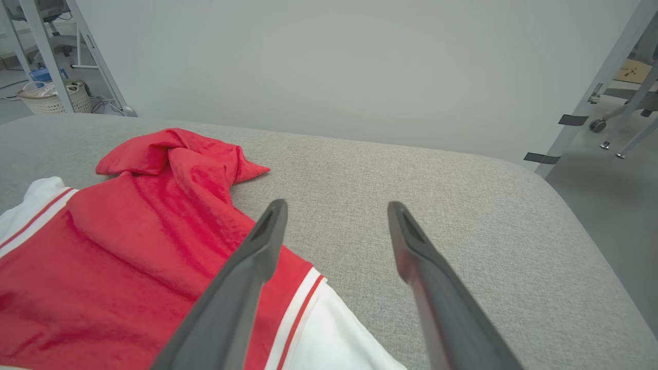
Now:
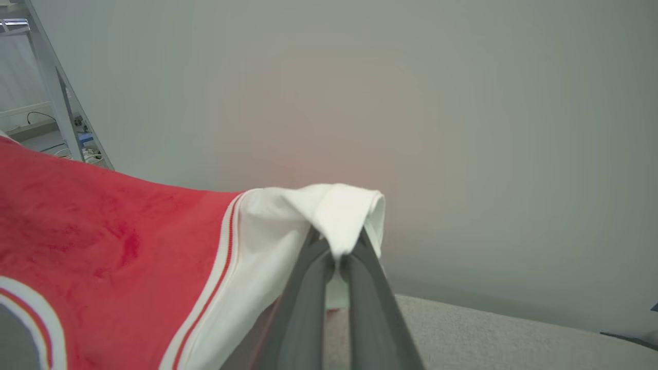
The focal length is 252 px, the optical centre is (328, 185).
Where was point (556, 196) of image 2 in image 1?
[470, 82]
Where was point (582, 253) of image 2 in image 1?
[487, 125]
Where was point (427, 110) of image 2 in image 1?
[391, 21]
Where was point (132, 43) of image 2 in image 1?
out of view
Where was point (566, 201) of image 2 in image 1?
[476, 86]
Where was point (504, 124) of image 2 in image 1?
[437, 30]
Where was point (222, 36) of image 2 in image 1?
out of view
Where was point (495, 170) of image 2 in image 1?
[433, 65]
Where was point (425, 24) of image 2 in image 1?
out of view
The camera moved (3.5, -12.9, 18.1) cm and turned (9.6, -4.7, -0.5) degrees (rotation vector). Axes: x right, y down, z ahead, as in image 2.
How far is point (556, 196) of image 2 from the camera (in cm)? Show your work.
Match in image 1: (470, 82)
Lens distortion: too large to triangulate
Estimated depth ≈ 30.1 cm
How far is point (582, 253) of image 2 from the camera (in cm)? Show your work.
Match in image 1: (487, 125)
Lens distortion: too large to triangulate
Estimated depth ≈ 32.6 cm
